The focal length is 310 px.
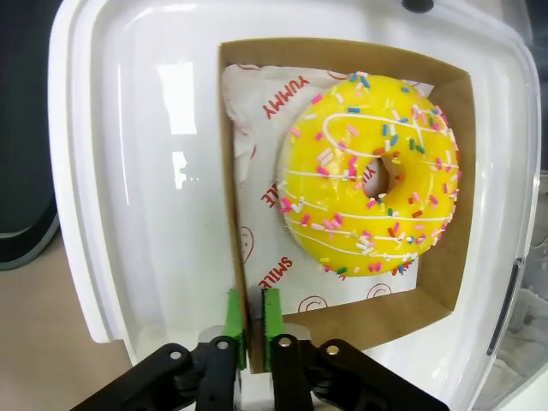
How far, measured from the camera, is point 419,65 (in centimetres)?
12.5

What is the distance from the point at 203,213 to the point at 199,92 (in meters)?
0.057

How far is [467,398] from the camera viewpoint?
0.779 ft

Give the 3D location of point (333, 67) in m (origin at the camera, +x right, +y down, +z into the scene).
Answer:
(0.028, -0.068, 0.133)

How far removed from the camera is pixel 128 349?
13.4 centimetres

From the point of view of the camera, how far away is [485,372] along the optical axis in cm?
22.4

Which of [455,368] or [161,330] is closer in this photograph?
[161,330]

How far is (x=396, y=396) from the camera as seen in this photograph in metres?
0.071

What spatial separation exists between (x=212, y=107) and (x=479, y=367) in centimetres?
31.8

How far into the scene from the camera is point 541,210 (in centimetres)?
18.3

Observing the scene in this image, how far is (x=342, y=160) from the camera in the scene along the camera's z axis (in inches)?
4.84

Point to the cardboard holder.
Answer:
(458, 153)

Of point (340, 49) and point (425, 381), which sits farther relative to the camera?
point (425, 381)

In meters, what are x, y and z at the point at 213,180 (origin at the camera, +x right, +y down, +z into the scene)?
(-0.028, -0.015, 0.143)

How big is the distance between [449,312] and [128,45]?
0.743ft

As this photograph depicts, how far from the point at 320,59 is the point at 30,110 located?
0.476ft

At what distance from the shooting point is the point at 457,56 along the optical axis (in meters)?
0.161

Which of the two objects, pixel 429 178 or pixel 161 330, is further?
pixel 161 330
